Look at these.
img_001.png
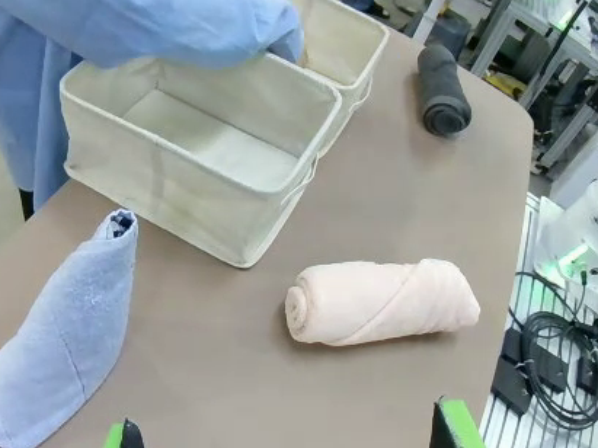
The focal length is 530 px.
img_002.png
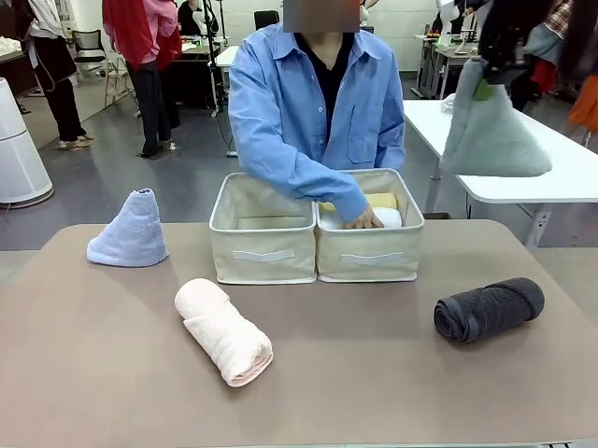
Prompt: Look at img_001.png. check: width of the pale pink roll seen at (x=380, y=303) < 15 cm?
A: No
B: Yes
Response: B

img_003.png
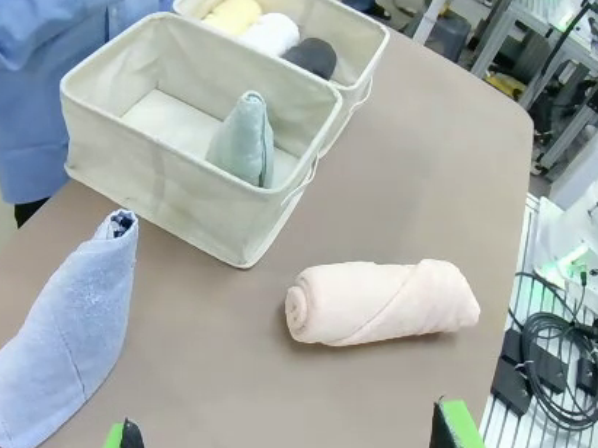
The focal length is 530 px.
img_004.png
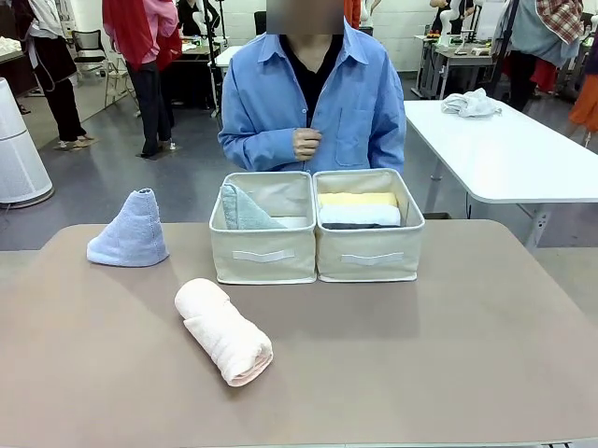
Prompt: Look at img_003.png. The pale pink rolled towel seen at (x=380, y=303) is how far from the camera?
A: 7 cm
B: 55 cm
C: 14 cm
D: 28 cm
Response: B

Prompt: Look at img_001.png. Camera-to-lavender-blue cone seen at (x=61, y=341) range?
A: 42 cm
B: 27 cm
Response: A

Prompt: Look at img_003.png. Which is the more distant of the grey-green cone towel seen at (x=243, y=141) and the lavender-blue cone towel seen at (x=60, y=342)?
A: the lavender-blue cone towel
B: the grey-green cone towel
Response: B

